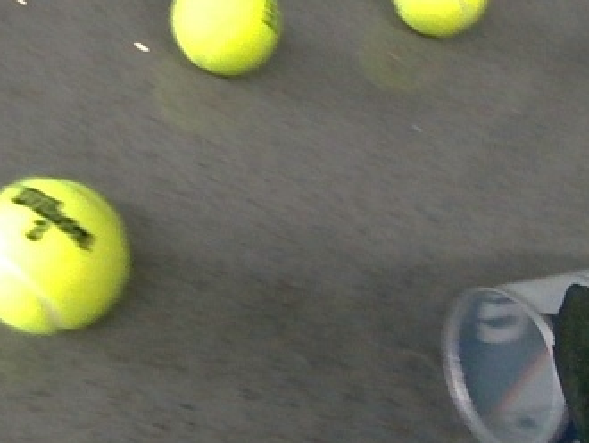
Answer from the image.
Which direction, left or right, would you tug the yellow ball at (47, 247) to get it nearer the middle of the image?
Answer:
right
If this photo were mirrored horizontally, on which side of the gripper would the yellow ball appear, right or left?
Answer:
right
